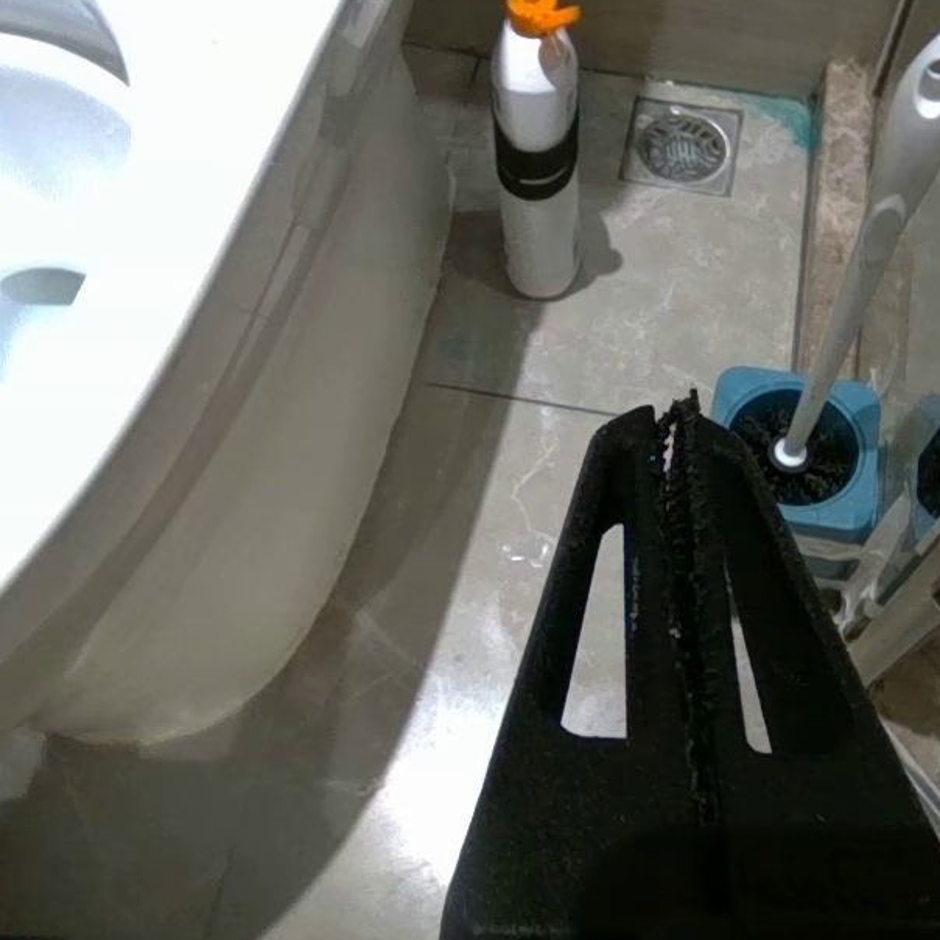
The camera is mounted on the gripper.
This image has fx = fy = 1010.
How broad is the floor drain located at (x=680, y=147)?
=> 9.8 cm
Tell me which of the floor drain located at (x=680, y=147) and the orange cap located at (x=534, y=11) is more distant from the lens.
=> the floor drain
